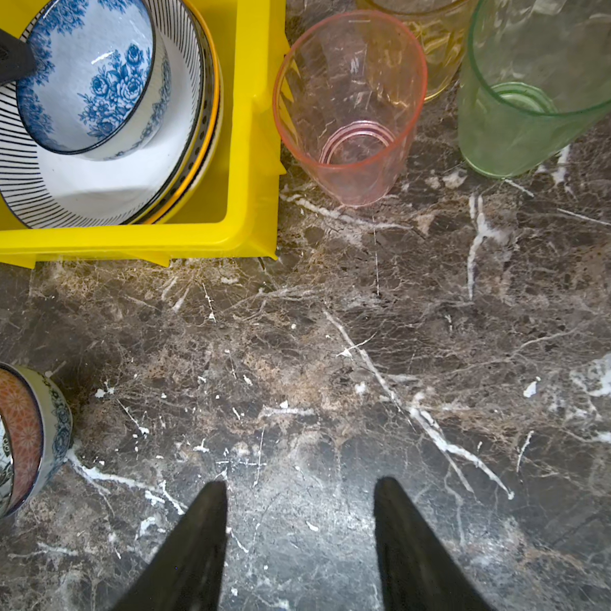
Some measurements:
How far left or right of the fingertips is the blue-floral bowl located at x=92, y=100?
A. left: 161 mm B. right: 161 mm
A.
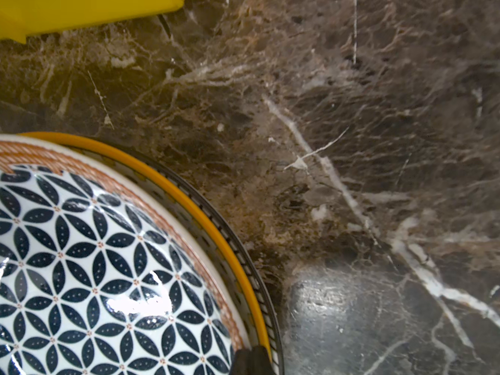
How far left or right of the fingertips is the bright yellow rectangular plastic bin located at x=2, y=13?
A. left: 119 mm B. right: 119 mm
A.
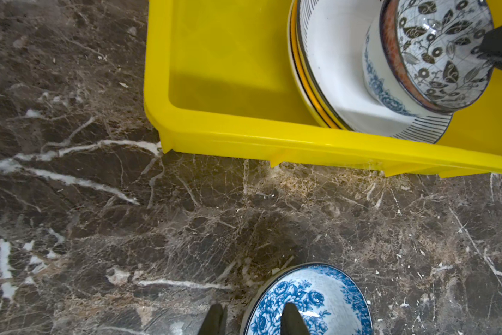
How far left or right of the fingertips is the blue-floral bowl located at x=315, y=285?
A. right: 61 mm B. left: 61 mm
A.
